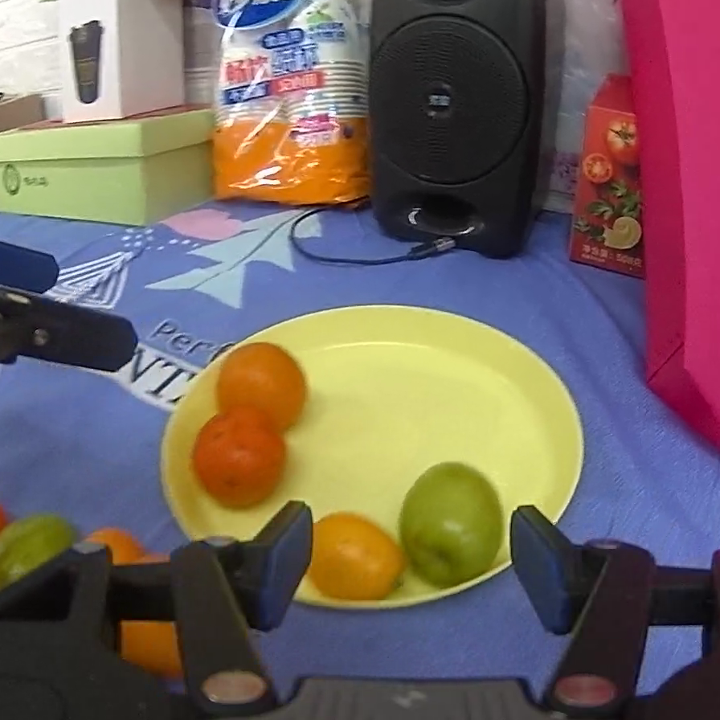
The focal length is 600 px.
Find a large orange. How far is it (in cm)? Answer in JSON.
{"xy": [239, 451], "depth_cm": 22.4}
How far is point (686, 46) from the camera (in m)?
0.249
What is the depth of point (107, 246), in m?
0.438
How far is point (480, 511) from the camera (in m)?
0.199
